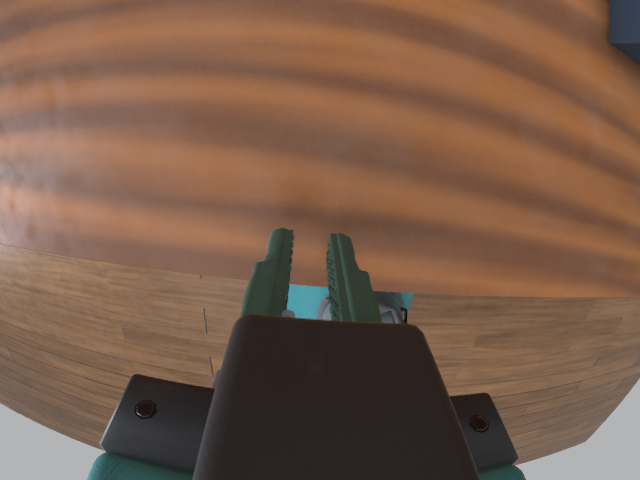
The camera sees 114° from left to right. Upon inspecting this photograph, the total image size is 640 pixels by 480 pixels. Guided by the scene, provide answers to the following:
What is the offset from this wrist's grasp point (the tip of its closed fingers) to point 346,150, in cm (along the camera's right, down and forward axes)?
(1.9, -5.1, 0.0)

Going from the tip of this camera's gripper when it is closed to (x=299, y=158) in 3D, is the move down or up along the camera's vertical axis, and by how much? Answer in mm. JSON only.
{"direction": "up", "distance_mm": 47}

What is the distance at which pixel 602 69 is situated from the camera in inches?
5.50

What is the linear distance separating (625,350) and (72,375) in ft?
12.418

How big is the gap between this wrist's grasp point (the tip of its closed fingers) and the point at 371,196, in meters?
0.045

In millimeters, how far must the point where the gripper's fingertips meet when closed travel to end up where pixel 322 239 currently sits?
23

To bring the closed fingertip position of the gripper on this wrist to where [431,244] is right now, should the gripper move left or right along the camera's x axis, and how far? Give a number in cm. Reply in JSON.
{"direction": "right", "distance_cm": 7.5}

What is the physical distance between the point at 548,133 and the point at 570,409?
2818mm

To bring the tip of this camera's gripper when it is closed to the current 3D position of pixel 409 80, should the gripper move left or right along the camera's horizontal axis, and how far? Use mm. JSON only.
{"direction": "right", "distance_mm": 53}

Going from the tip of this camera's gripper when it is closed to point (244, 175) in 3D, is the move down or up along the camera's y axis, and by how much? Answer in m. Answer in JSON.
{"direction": "up", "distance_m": 0.039}

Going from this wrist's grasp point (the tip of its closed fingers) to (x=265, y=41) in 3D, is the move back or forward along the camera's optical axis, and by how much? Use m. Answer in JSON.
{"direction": "back", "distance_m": 0.026}

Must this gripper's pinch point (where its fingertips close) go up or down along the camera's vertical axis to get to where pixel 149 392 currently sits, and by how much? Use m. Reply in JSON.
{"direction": "down", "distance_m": 0.028}

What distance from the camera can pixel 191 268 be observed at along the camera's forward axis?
0.198m

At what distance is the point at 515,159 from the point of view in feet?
0.558

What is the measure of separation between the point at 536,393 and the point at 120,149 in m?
2.320

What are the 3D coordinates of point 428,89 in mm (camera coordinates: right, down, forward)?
(58, -81, 154)

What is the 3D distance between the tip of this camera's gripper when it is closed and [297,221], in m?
0.023

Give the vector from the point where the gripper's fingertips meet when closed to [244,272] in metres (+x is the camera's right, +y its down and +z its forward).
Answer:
(-0.043, 0.018, 0.031)

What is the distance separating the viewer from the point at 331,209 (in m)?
0.183

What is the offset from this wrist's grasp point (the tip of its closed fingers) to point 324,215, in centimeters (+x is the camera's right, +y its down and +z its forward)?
(0.8, -1.7, 1.6)
